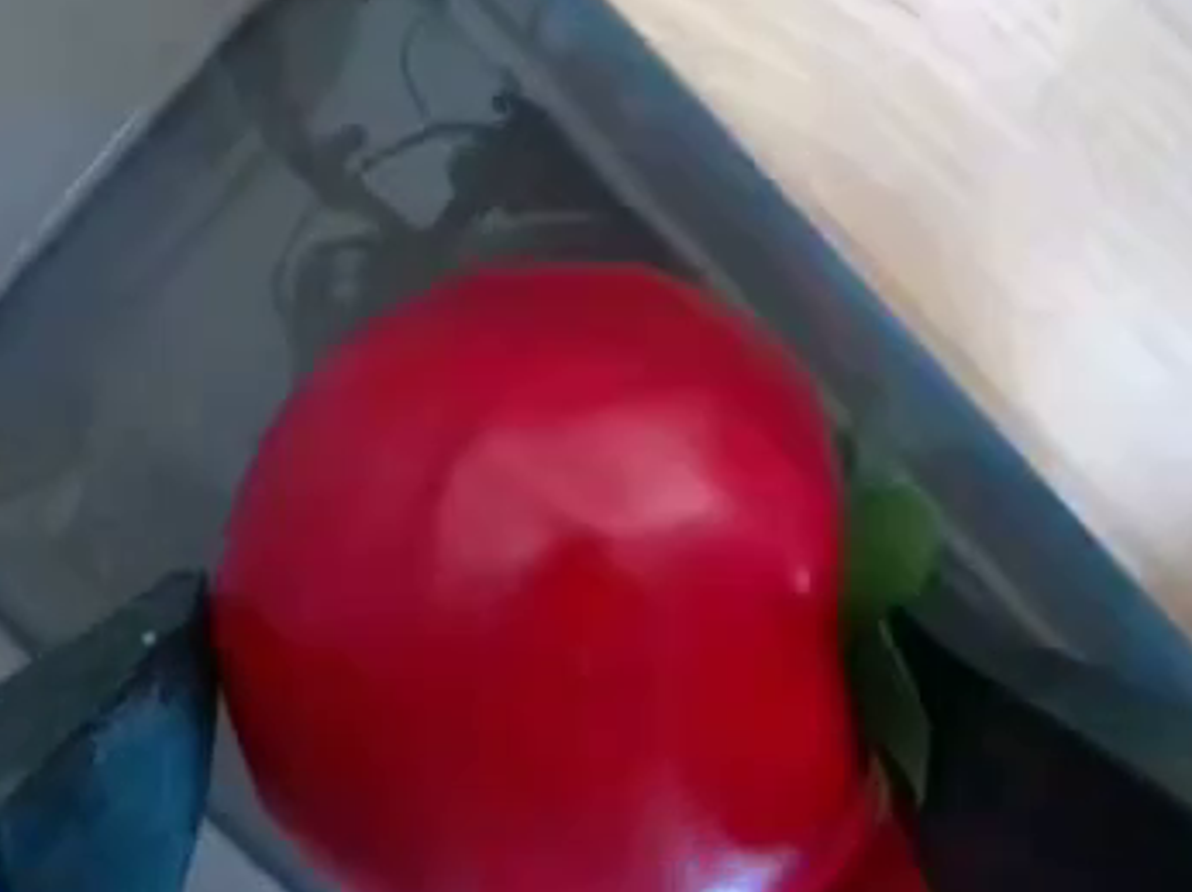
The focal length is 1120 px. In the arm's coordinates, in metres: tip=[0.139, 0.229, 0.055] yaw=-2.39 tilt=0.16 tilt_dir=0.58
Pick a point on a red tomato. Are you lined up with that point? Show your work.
Red tomato: pixel (532, 614)
Spot straight below the gripper: (584, 632)
Error right in the picture ~ -0.004 m
Error up in the picture ~ 0.012 m
Picture right, in the arm's axes = (cos(yaw), sin(yaw)) = (cos(-2.39), sin(-2.39)) = (-0.731, -0.683)
Picture up, in the arm's axes = (-sin(yaw), cos(yaw)) = (0.683, -0.731)
Move = error right * picture right + error up * picture up = -0.004 * (-0.731, -0.683) + 0.012 * (0.683, -0.731) = (0.011, -0.006) m
Target = tip + move = (0.139, 0.229) + (0.011, -0.006) = (0.150, 0.223) m
Distance to move = sqrt(0.011**2 + (-0.006)**2) = 0.013 m
Lined up (within 0.02 m)? 0.013 < 0.02, so yes
